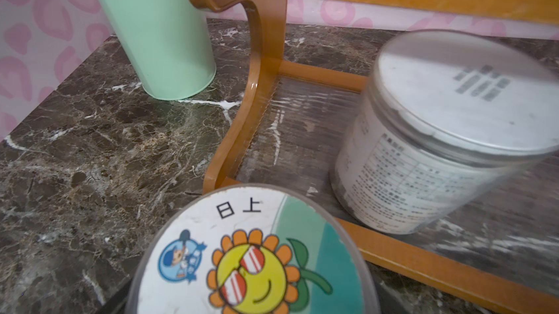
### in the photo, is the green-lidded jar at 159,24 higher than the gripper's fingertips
Yes.

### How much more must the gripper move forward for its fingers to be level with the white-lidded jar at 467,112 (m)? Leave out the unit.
0.029

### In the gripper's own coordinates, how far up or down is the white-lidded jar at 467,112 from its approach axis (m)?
0.061 up

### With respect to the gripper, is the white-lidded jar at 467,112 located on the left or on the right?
right

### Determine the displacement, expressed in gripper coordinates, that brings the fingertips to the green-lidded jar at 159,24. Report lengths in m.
0.091 to the left, 0.097 up and 0.186 forward

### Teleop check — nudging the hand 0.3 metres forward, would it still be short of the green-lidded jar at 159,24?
No.

